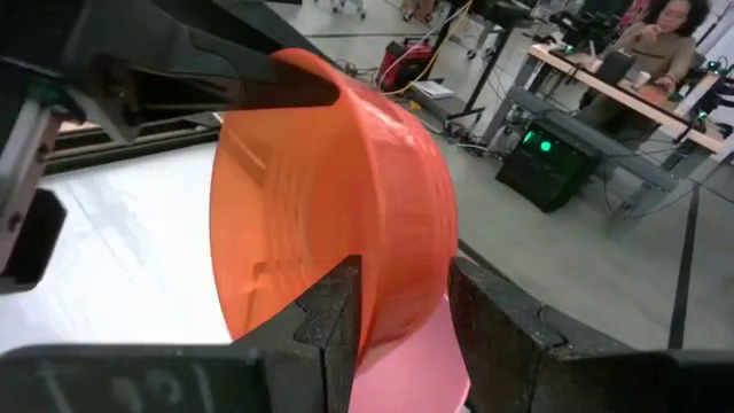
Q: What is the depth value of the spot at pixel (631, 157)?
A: 229.2 centimetres.
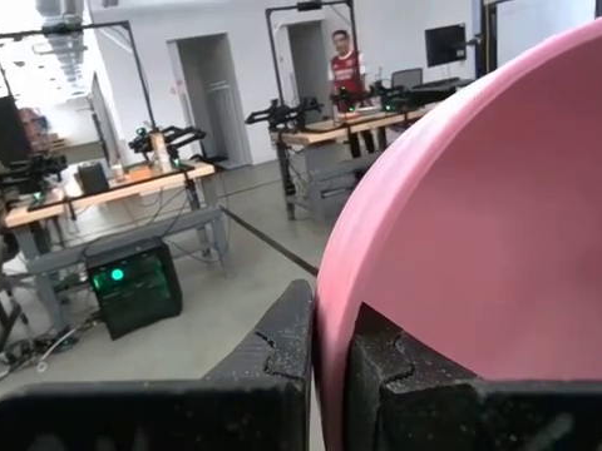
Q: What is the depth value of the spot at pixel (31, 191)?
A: 251.6 centimetres.
